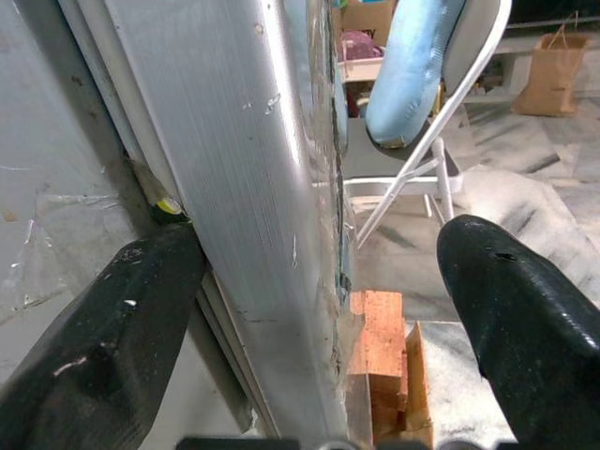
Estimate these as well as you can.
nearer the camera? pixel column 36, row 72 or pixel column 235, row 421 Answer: pixel column 36, row 72
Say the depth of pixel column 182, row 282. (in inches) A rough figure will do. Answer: 3
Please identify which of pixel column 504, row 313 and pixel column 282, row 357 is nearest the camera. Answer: pixel column 504, row 313
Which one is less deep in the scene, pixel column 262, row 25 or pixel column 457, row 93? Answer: pixel column 262, row 25
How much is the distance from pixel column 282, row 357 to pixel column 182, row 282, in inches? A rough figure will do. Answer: 2
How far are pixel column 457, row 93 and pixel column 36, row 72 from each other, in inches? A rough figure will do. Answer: 30
